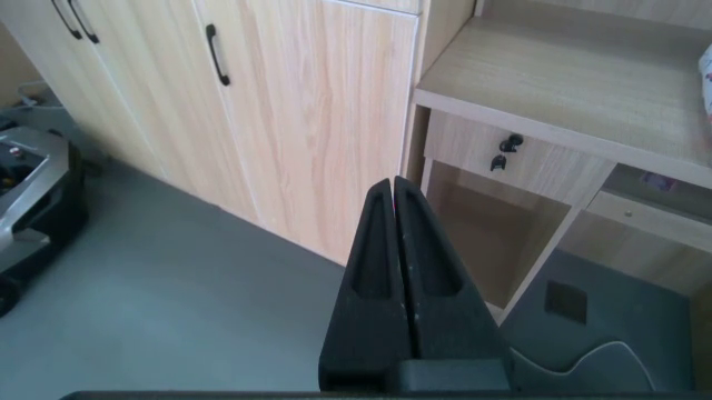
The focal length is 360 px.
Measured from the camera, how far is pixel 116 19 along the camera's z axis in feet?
2.395

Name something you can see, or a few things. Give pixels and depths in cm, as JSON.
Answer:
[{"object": "key", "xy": [506, 147], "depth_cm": 52.8}]

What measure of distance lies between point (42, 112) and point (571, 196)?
1.731m

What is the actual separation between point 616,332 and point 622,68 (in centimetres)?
65.4

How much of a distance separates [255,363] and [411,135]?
2.071ft

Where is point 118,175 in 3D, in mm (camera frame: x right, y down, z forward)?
(-768, -117, 1214)

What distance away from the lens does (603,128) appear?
19.13 inches

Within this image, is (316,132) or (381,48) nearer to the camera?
(381,48)

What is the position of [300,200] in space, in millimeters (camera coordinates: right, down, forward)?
(-122, -22, 851)

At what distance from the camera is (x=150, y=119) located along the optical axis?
3.002 ft

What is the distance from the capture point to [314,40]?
22.10 inches

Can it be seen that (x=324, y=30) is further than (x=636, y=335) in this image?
No

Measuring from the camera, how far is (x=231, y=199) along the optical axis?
991mm

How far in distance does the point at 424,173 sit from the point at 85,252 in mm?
971

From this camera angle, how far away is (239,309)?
37.14 inches

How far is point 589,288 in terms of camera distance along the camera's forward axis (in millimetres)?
980

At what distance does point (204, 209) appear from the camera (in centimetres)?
112.7

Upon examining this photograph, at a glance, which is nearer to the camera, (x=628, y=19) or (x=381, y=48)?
(x=381, y=48)
